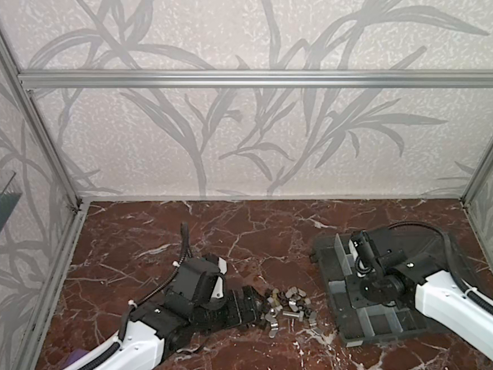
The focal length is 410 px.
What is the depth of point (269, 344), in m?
0.949
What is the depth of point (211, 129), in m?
1.101
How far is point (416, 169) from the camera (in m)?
1.221
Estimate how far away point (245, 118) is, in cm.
107.6
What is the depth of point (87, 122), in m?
1.075
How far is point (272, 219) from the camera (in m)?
1.198
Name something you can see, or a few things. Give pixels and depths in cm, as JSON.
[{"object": "grey compartment organizer box", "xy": [360, 319], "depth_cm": 98.4}, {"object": "pile of screws and nuts", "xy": [292, 305], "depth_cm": 100.1}]
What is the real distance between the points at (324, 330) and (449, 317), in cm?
43.7
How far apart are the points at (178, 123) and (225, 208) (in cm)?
28.0
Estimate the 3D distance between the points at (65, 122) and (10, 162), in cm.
17.4
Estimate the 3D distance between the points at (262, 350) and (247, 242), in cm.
31.8
